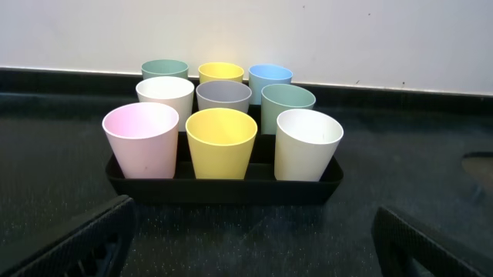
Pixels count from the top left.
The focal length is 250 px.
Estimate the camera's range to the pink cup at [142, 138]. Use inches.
9.0 inches

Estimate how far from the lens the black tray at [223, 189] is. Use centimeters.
26.5 centimeters

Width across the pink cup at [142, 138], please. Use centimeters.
6.4 centimeters

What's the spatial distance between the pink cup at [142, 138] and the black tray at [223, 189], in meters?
0.097 meters

